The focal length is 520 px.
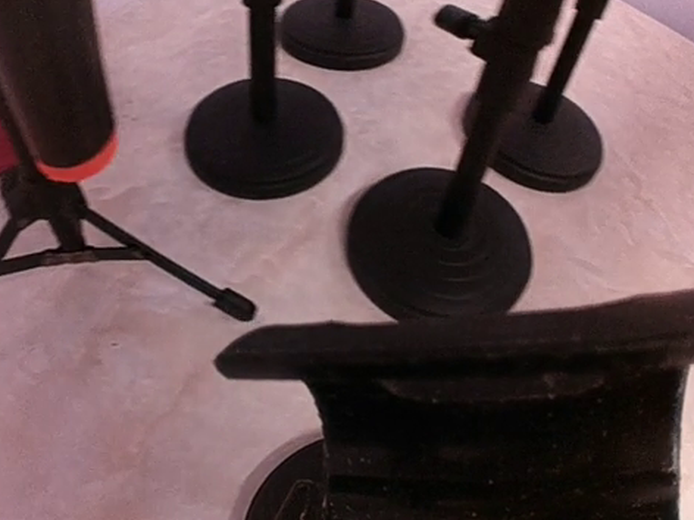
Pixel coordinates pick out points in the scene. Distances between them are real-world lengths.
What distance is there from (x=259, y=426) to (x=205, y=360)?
45 millimetres

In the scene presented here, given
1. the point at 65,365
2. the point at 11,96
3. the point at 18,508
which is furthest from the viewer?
the point at 65,365

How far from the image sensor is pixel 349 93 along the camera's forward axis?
388 millimetres

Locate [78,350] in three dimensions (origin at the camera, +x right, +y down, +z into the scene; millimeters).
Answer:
(-145, 49, 253)

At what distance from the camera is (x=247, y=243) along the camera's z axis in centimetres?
30.1

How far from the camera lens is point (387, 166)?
34.6 centimetres

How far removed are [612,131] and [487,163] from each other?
0.237 metres

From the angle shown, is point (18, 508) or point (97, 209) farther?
point (97, 209)

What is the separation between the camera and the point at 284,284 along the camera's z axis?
0.944ft

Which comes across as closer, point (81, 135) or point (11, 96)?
point (11, 96)

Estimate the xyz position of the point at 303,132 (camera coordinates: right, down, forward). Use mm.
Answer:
(-29, -84, 336)

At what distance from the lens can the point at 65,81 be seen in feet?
0.422

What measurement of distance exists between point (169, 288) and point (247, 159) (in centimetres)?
9.6

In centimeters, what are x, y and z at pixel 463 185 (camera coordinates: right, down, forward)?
(5.9, -3.7, 25.6)

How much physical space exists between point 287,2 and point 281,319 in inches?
13.36

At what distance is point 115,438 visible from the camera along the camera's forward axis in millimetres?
229

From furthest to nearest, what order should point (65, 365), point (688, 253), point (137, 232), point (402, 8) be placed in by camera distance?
point (402, 8)
point (688, 253)
point (137, 232)
point (65, 365)

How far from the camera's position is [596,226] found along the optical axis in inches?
13.19

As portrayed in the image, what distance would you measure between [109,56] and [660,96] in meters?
0.532

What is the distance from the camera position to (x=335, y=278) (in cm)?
29.3

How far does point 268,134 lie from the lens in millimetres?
330

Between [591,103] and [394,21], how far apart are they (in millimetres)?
195

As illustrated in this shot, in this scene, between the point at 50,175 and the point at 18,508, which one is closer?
the point at 50,175
